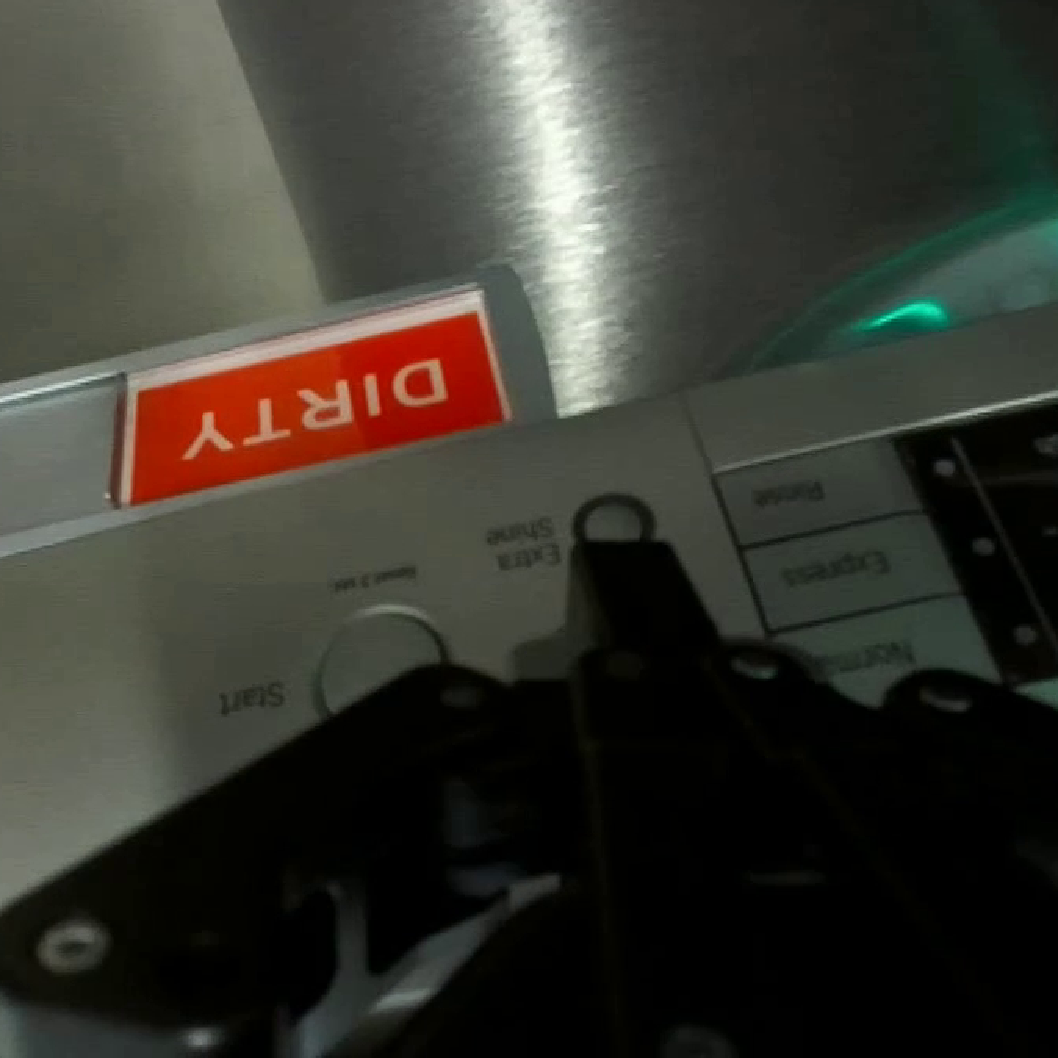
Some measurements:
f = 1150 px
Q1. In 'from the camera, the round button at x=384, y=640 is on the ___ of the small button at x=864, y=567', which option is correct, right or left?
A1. Left

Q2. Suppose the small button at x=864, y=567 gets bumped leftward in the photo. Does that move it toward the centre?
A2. Yes

